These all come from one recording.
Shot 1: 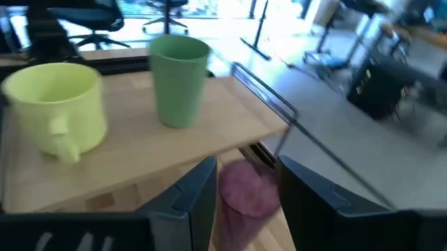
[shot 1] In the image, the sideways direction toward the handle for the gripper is left.
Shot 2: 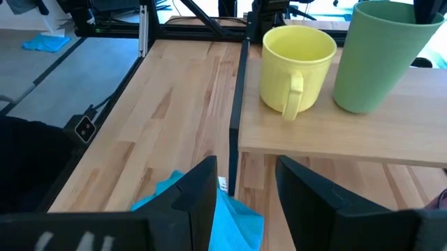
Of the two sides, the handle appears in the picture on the right.
